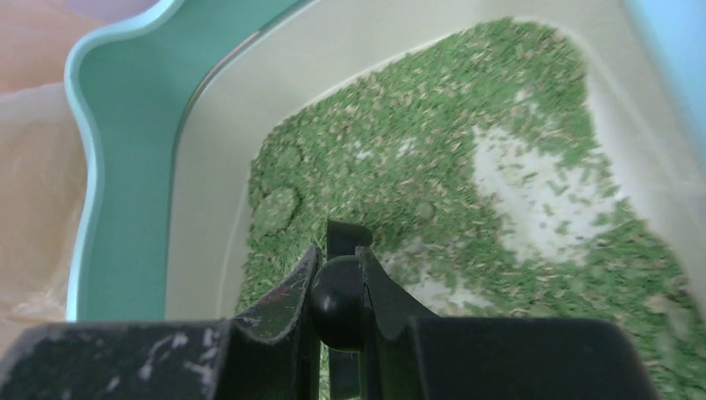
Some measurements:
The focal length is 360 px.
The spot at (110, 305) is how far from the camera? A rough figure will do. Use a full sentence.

In this image, the depth of the spot at (110, 305) is roughly 207 millimetres.

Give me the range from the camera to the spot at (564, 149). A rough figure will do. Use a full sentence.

From where the picture was taken, the spot at (564, 149) is about 227 millimetres away.

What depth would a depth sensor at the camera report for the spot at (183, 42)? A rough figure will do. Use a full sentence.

Seen from the camera, the spot at (183, 42) lies at a depth of 237 millimetres.

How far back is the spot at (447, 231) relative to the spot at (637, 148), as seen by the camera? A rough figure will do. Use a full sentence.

The camera's distance to the spot at (447, 231) is greater than its distance to the spot at (637, 148) by 59 millimetres.

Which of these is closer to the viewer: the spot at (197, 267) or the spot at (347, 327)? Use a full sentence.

Comparing how far the spot at (197, 267) and the spot at (347, 327) are from the camera, the nearer is the spot at (347, 327).

